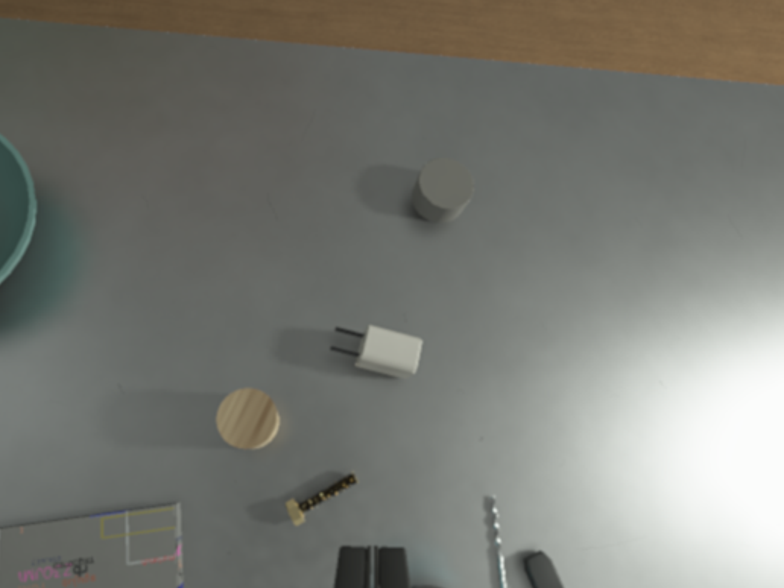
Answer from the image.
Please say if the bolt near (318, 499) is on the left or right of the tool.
I'd say left.

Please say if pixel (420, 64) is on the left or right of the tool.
I'd say right.

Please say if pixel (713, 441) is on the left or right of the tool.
I'd say right.

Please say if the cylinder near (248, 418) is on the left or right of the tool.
I'd say left.

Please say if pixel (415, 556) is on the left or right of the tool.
I'd say right.

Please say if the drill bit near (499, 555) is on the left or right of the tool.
I'd say right.

